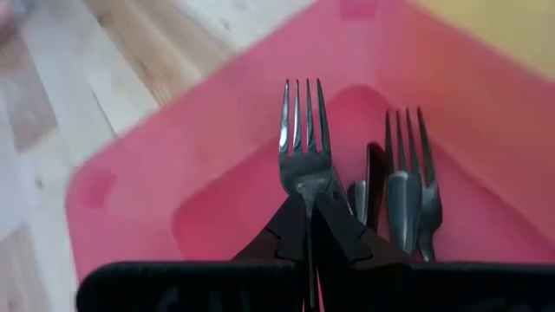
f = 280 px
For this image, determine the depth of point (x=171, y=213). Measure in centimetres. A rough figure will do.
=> 19 centimetres from the camera.
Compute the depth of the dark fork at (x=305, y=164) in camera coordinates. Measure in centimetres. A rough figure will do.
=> Close to 13 centimetres.
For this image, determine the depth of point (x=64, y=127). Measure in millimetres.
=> Maybe 274 millimetres.
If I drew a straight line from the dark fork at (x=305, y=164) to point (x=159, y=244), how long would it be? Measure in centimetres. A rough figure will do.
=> Best guess: 12 centimetres.
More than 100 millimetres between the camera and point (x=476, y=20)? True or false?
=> true
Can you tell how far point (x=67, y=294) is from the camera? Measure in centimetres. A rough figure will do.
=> Close to 19 centimetres.
